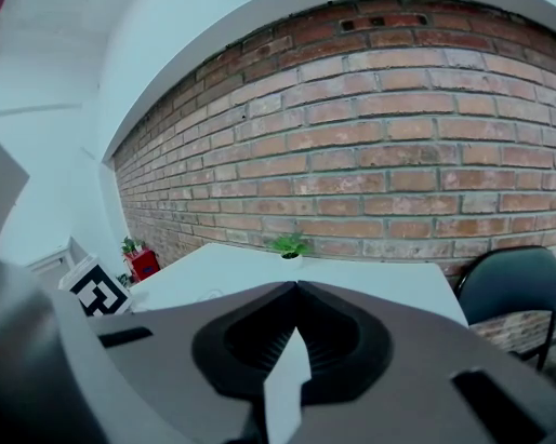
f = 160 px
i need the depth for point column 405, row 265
around 13.4 inches

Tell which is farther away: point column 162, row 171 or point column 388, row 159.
point column 162, row 171

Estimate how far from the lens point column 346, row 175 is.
around 13.8 inches

